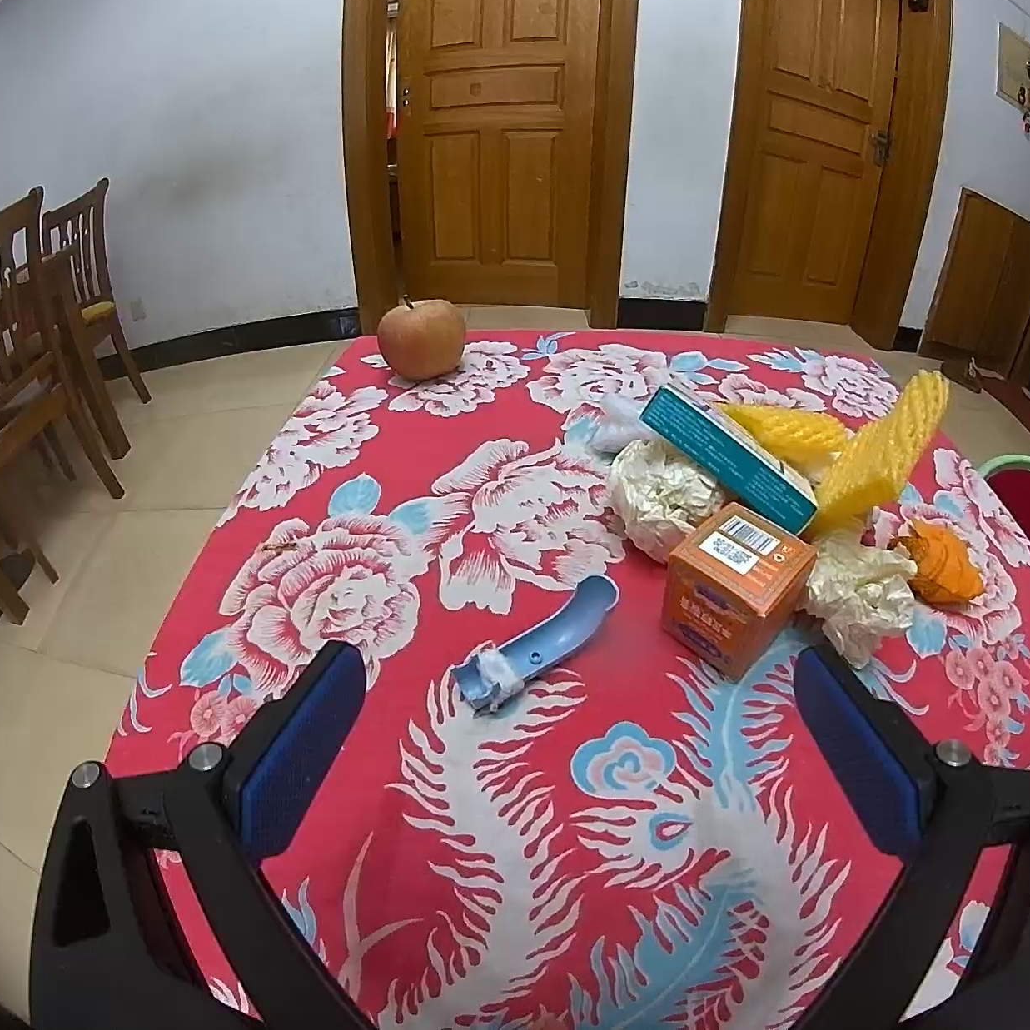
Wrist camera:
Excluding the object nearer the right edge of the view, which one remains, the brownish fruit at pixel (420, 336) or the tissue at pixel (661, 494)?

The brownish fruit

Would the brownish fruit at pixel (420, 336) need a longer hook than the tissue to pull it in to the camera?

Yes

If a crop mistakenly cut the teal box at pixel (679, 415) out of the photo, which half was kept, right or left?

Left

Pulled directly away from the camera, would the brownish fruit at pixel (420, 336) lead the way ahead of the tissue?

Yes

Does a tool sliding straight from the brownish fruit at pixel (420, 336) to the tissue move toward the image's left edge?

No

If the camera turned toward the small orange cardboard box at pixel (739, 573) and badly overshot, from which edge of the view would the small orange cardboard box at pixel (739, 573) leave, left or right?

Left

